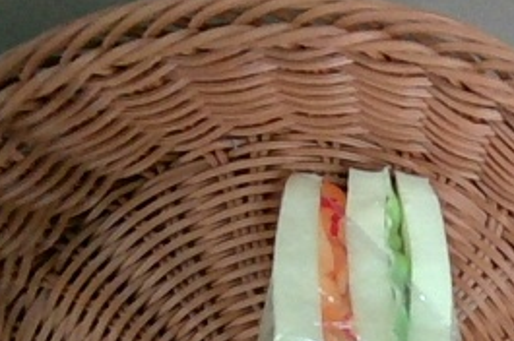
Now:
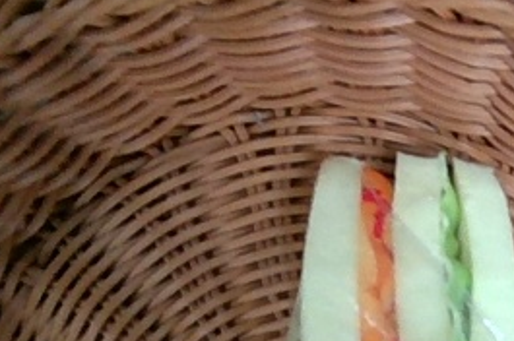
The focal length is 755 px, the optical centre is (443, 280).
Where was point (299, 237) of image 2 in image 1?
[271, 240]
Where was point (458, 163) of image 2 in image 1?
[400, 175]
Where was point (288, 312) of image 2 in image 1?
[263, 303]
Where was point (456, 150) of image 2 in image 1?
[400, 165]
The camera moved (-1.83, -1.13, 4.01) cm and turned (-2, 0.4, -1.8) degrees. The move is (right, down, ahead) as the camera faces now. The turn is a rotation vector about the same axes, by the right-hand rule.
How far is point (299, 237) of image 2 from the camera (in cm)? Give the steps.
Match in image 1: (271, 240)
Lens distortion: small
With the camera's turn undone = (271, 240) rotated by (2, -0.4, 1.8) degrees = (267, 208)
Parallax in x = 267 − 299 = -32 px
Pixels from centre = 267 − 443 = -176 px
Depth = (focal length × move right − pixels from centre × move ahead) ÷ parallax = (755 × (-1.83) − (-176) × 4.01) ÷ (-32) = (-1381.65 − (-705.76)) ÷ (-32) = -675.89 ÷ (-32) = 21.1 cm
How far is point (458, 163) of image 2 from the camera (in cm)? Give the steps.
Match in image 1: (400, 175)
Lens distortion: small
With the camera's turn undone = (400, 175) rotated by (2, -0.4, 1.8) degrees = (398, 147)
Parallax in x = 398 − 458 = -60 px
Pixels from centre = 398 − 443 = -45 px
Depth = (focal length × move right − pixels from centre × move ahead) ÷ parallax = (755 × (-1.83) − (-45) × 4.01) ÷ (-60) = (-1381.65 − (-180.45)) ÷ (-60) = -1201.2 ÷ (-60) = 20.0 cm
